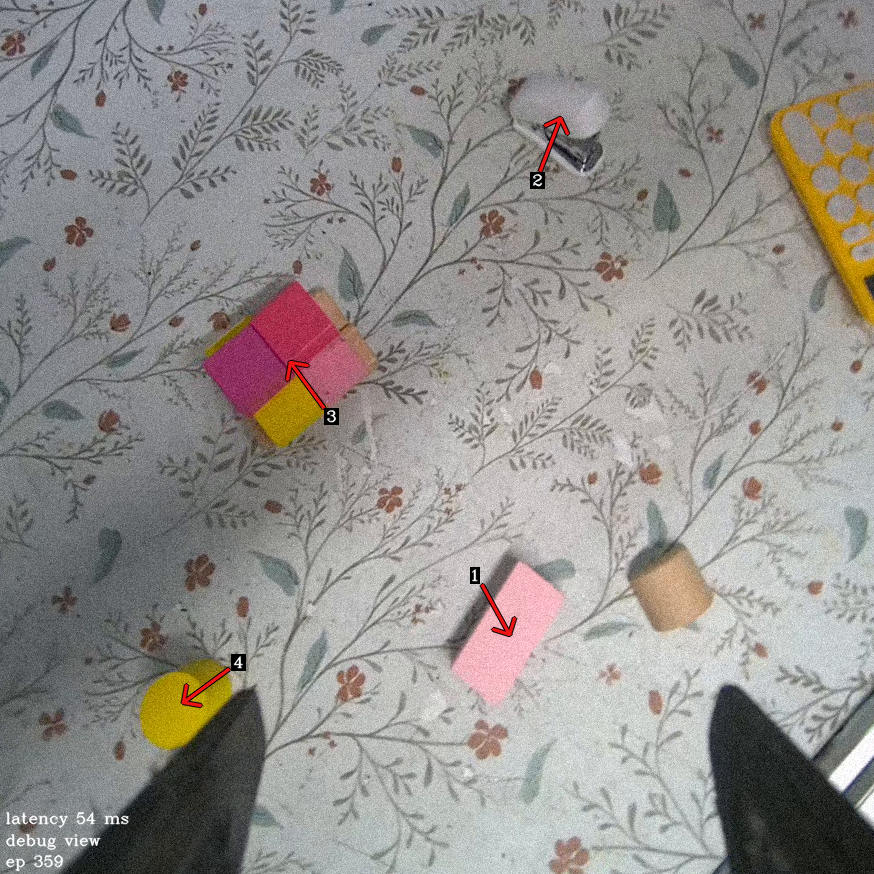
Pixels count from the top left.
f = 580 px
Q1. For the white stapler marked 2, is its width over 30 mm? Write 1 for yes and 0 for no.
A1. 1

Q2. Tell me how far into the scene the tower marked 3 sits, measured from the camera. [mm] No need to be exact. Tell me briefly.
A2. Roughly 283 mm.

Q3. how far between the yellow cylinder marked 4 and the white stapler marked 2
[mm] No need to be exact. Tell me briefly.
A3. They're about 334 mm apart.

